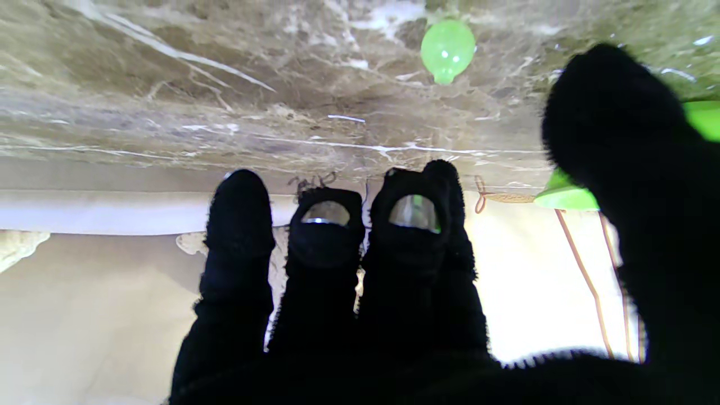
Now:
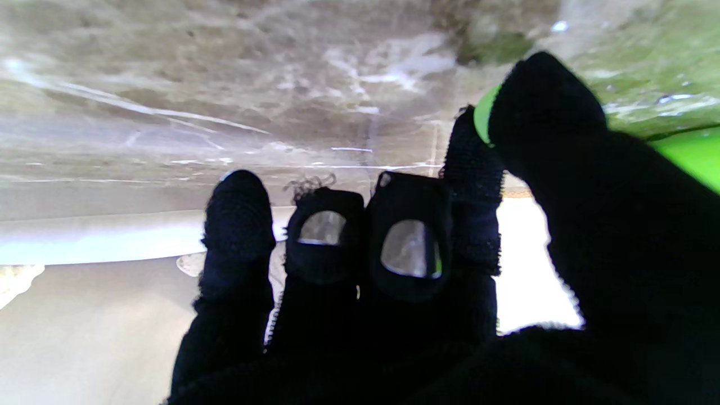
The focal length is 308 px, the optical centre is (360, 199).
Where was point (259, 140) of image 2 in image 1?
[264, 100]
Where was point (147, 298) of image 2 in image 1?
[144, 272]
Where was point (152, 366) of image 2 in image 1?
[144, 337]
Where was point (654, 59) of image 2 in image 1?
[585, 14]
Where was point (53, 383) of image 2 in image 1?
[46, 345]
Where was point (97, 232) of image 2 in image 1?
[102, 206]
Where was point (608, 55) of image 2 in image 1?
[546, 8]
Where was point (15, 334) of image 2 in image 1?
[15, 296]
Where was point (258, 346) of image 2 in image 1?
on the gripper
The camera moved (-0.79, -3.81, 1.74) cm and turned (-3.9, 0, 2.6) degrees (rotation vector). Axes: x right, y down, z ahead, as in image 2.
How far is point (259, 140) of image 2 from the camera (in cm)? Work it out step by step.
Same point in image 1: (264, 100)
Lens distortion: small
Corrected for the turn = (264, 100) rotated by (3.9, 0, -2.6) degrees = (257, 81)
Shift in y = 81 - 140 = -59 px
Pixels from centre = 81 - 199 = -118 px
Depth = (focal length × move down - pixels from centre × move ahead) / shift = (308 × (-3.81) - (-118) × 1.74) / (-59) = (-1173.48 - (-205.32)) / (-59) = -968.16 / (-59) = 16.4 cm
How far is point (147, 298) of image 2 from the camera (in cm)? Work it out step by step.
Same point in image 1: (144, 272)
Lens distortion: small
Corrected for the turn = (144, 272) rotated by (3.9, 0, -2.6) degrees = (150, 260)
Shift in y = 260 - 298 = -38 px
Pixels from centre = 260 - 199 = 61 px
Depth = (focal length × move down - pixels from centre × move ahead) / shift = (308 × (-3.81) - 61 × 1.74) / (-38) = (-1173.48 - 106.14) / (-38) = -1279.62 / (-38) = 33.7 cm
